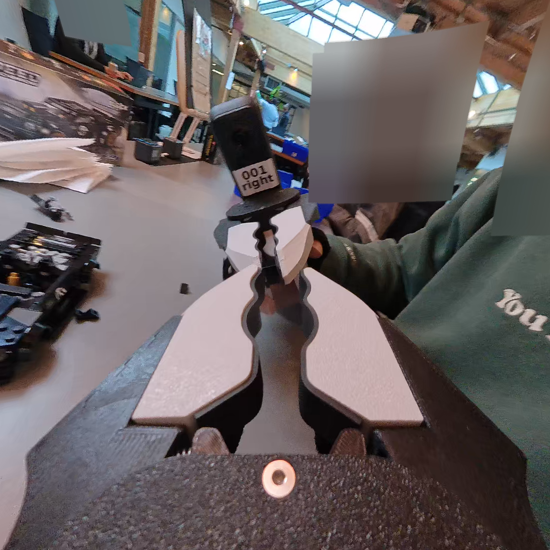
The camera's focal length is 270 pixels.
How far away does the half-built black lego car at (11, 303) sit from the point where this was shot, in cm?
Roughly 19.3 centimetres.
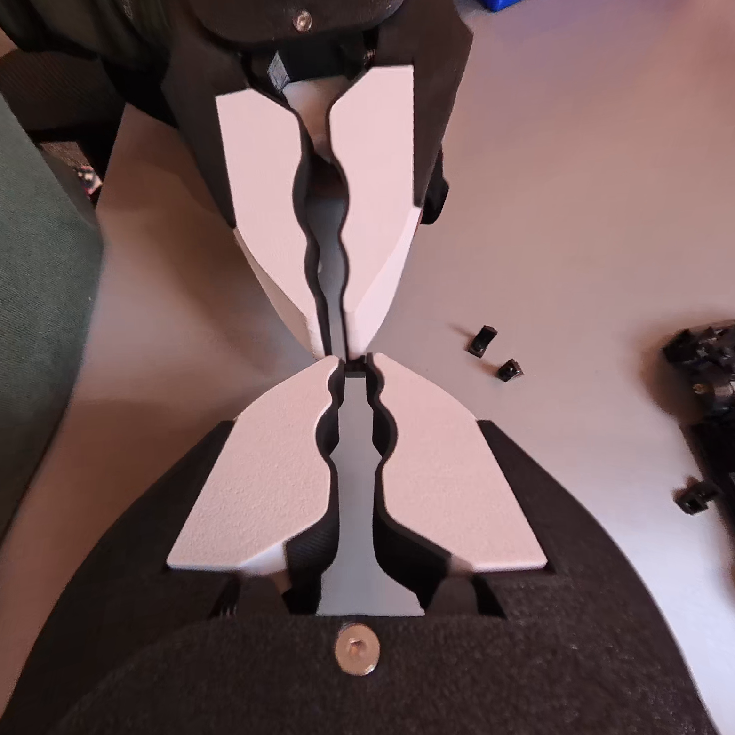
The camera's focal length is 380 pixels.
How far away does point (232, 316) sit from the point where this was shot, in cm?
Roughly 21.0 centimetres.
